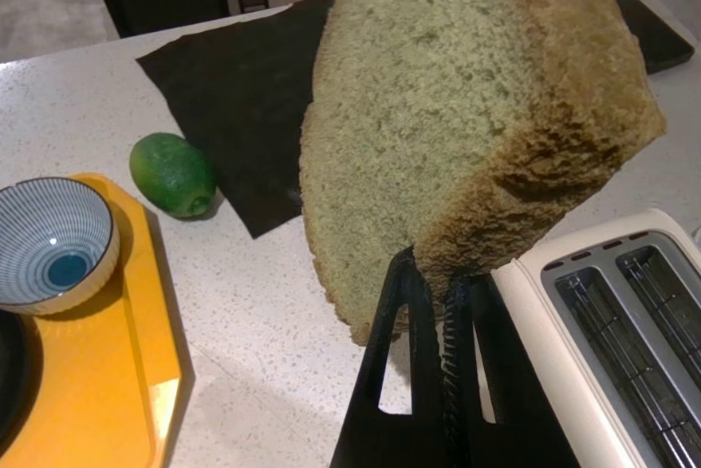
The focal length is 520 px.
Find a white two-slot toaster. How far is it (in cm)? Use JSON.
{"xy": [671, 376], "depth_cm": 28.1}
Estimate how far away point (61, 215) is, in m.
0.43
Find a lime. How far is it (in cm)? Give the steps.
Position in the image: (170, 173)
Edge pixels: (153, 203), (195, 148)
Size in pixels = √((195 − 153)² + (203 − 148)²) = 69 px
Real size ≈ 6.0 cm
Depth = focal length × real size ÷ size in pixels = 520 × 6.0 ÷ 69 = 45.2 cm
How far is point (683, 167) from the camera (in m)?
0.56
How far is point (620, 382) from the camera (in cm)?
30.2
